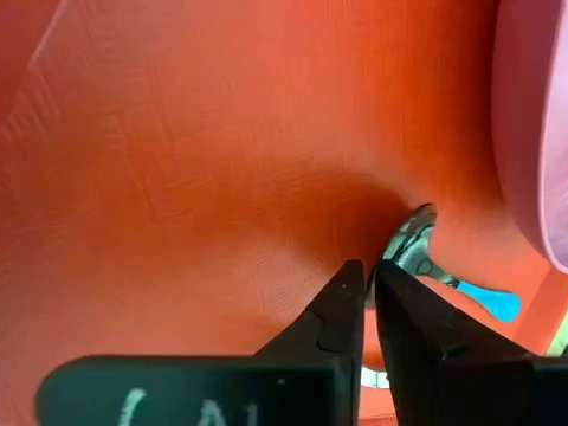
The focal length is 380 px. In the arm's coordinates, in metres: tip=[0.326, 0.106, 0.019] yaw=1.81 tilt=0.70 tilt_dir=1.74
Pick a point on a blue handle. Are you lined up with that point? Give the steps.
Blue handle: at (502, 303)
Spot straight below the gripper: (331, 260)
Offset right in the picture ≈ 0.133 m
Offset up in the picture ≈ -0.079 m
Picture right, in the arm's axes = (cos(yaw), sin(yaw)) = (cos(1.81), sin(1.81)) = (-0.237, 0.972)
Picture up, in the arm's axes = (-sin(yaw), cos(yaw)) = (-0.972, -0.237)
Move = offset right × picture right + offset up × picture up = 0.133 × (-0.237, 0.972) + (-0.079) × (-0.972, -0.237) = (0.045, 0.148) m
Target = tip + move = (0.326, 0.106) + (0.045, 0.148) = (0.371, 0.254) m
Length of the move = √(0.045² + 0.148²) = 0.155 m
Lined up (within 0.02 m)? 0.155 ≥ 0.02, so no
